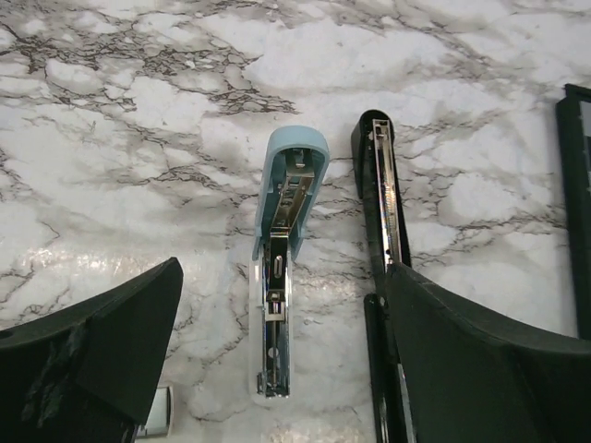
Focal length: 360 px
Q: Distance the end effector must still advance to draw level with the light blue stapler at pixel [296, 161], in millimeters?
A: 46
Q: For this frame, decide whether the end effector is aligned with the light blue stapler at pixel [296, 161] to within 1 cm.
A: no
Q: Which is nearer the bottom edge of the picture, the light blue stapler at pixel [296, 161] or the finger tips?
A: the finger tips
